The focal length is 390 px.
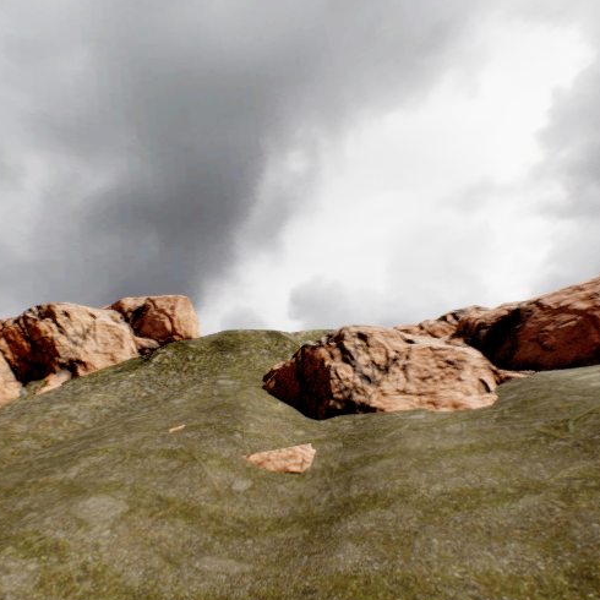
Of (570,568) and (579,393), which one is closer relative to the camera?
(570,568)

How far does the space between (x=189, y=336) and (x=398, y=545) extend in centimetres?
4874

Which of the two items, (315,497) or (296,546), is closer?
(296,546)

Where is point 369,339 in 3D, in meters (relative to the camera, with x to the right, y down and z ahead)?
(4.74, 2.92, 27.35)

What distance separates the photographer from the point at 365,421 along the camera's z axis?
62.9ft

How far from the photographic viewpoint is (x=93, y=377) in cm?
4202

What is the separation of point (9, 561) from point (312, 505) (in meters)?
8.21

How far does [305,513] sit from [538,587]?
6237 mm

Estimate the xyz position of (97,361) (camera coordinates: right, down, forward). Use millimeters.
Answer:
(-24629, 7710, 46117)

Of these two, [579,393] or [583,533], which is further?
[579,393]

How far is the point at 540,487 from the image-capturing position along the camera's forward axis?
31.1 feet

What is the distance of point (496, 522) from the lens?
28.2 feet

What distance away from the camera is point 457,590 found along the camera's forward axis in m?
6.83

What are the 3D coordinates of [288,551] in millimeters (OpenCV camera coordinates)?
(-311, 6370, 9490)

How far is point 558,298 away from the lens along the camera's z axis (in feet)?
80.0

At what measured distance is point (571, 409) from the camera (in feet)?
43.2

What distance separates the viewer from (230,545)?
10414 mm

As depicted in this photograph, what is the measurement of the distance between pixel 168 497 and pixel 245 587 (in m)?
5.48

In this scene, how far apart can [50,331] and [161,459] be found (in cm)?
3883

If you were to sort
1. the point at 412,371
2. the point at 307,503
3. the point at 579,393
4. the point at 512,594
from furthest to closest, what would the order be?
the point at 412,371 > the point at 579,393 > the point at 307,503 > the point at 512,594

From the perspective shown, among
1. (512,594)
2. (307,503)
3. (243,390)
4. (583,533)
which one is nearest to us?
(512,594)

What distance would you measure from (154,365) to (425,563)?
127ft

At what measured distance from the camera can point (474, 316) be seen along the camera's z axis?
2741 cm
